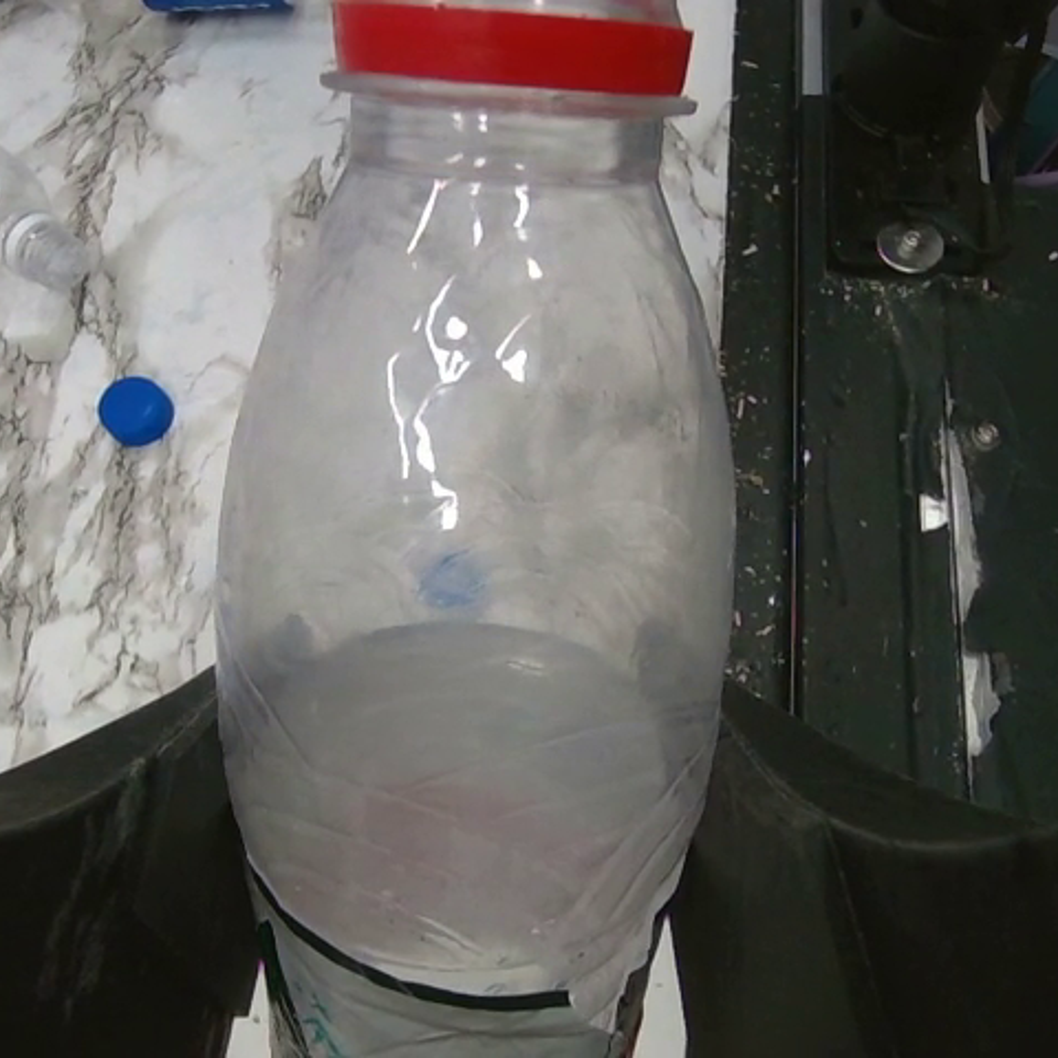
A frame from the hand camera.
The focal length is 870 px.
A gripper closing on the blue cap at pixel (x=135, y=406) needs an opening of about 3.3 cm.
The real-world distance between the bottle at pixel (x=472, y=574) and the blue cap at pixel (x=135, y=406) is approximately 34.9 cm.
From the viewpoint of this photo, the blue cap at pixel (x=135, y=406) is 37.9 cm away.
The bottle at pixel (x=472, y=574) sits 7.6 cm from the camera.
